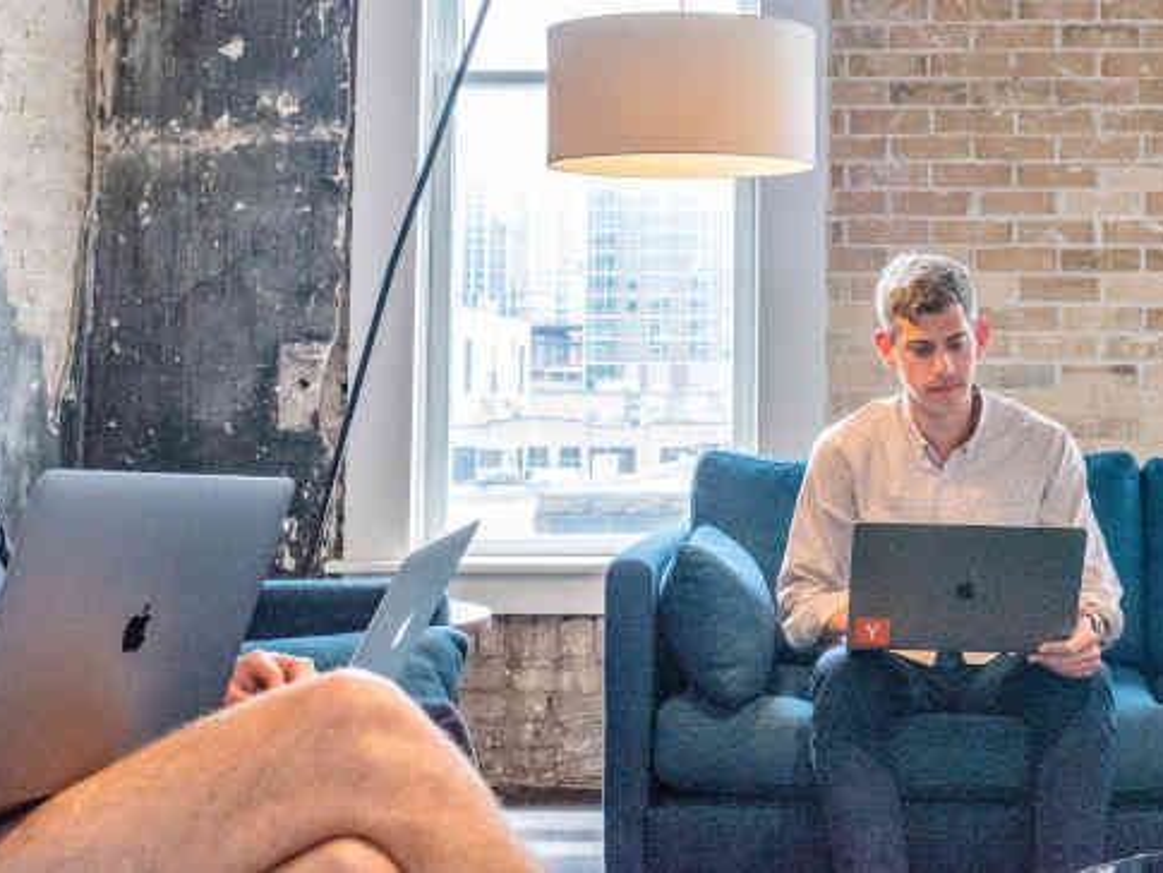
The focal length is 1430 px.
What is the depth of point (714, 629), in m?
2.629
